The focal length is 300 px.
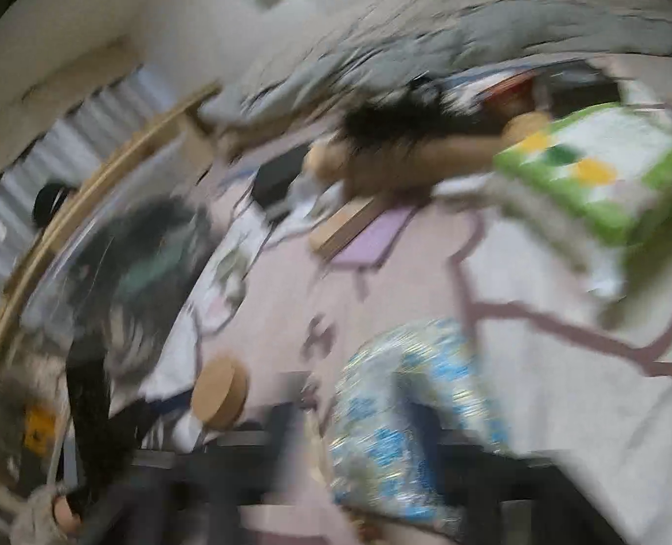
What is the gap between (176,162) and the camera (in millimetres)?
425

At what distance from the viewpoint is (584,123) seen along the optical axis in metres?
0.140

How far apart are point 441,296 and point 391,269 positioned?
0.053 meters

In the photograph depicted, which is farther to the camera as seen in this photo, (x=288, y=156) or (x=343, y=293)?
(x=288, y=156)

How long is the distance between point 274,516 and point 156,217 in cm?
42.9

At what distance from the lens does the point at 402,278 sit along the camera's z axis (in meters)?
0.216

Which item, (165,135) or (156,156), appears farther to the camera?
(165,135)

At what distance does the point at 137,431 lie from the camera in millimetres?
184

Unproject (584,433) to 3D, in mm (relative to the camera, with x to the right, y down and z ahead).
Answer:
(110, 68, 85)

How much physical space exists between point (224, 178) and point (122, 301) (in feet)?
1.805

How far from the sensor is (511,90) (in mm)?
250

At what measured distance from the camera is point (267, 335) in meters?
0.253

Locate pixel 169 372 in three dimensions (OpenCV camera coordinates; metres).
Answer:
(-0.202, 0.115, 0.311)

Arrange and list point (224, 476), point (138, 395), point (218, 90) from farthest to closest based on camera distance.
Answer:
point (218, 90) > point (138, 395) > point (224, 476)

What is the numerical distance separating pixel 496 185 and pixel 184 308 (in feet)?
1.374

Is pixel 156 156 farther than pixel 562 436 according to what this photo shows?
Yes

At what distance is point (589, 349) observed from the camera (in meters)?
0.108

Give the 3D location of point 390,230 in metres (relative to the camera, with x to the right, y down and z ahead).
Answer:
(0.048, -0.037, 0.263)

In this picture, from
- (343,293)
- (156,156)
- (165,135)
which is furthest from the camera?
(165,135)

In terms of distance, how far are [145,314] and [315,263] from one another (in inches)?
11.17

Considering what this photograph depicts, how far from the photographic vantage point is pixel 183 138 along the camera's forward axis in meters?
0.428

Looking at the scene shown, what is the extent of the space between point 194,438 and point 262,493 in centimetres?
20.4

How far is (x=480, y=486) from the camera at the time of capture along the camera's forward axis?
57 mm
